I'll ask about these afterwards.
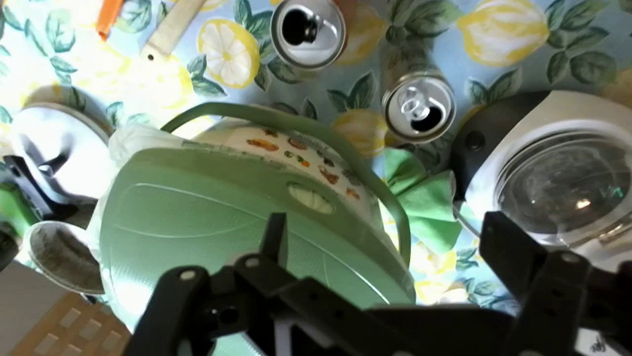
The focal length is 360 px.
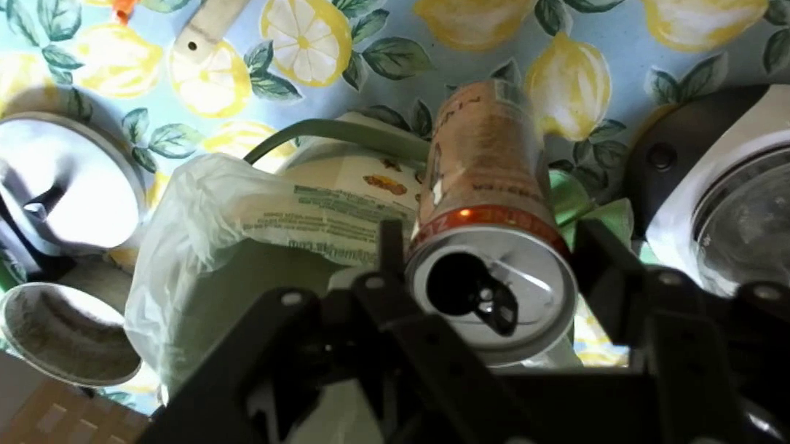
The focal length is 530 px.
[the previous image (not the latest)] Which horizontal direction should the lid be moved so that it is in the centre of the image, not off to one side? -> left
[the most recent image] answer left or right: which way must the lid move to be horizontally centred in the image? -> right
